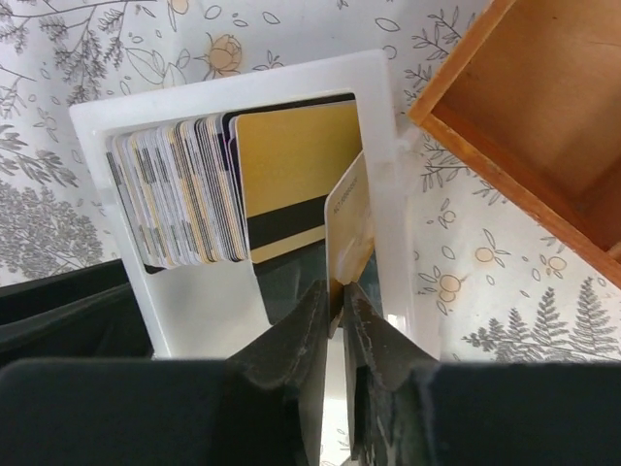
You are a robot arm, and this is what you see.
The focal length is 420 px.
Query: Tell me the depth offset from the white box at pixel (224, 84) to the spot at (592, 286).
(A) 10.8 cm
(B) 42.9 cm
(C) 5.4 cm
(D) 21.5 cm
Result: (C) 5.4 cm
Query: The spot at (343, 137) is how far from the camera?
(A) 15.0 cm
(B) 7.0 cm
Result: (A) 15.0 cm
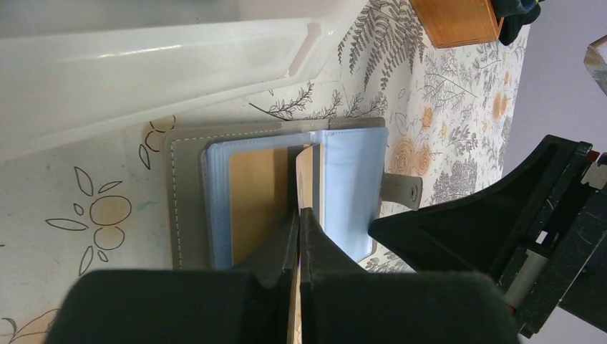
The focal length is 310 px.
Query: The white plastic box at pixel (142, 72) is how far from the camera?
(A) 14.5 cm
(B) 3.4 cm
(C) 30.0 cm
(D) 7.0 cm
Result: (D) 7.0 cm
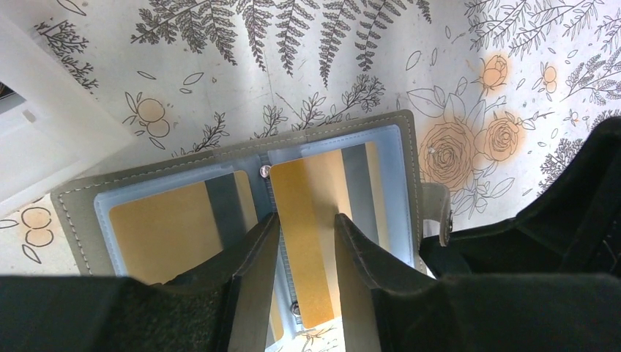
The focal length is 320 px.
Query: The spot at (351, 70) is how far from the camera?
(A) 15.4 cm
(B) 25.0 cm
Result: (A) 15.4 cm
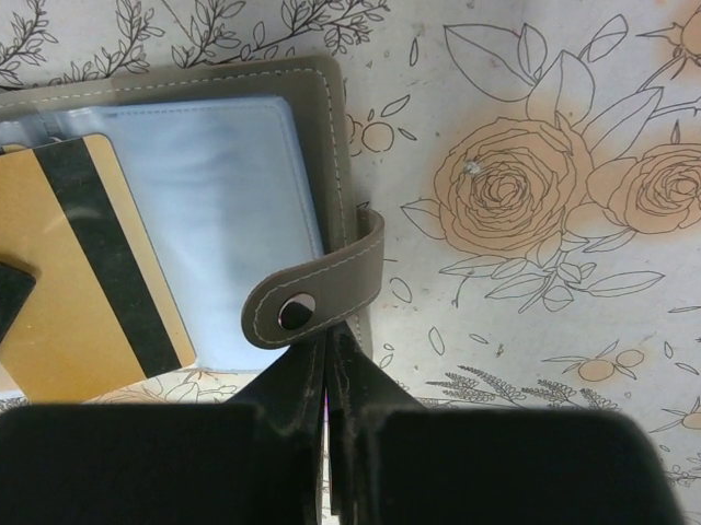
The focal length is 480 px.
Query: The thin tan-gold credit card at pixel (24, 242) is how far from the camera?
(A) 12.8 cm
(B) 8.3 cm
Result: (A) 12.8 cm
